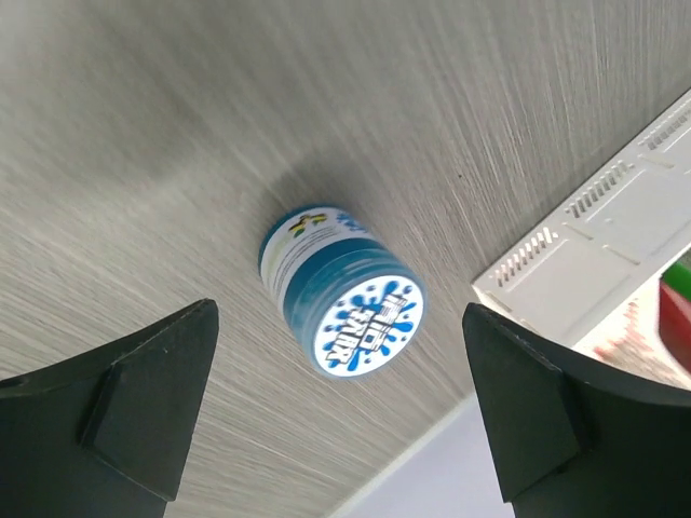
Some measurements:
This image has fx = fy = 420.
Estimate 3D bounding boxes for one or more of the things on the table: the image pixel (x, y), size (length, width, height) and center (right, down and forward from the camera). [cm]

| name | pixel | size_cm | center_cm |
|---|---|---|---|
| blue paint jar | [352, 307] | [5.9, 5.9, 7.2] | [-0.6, 1.1, 21.9] |

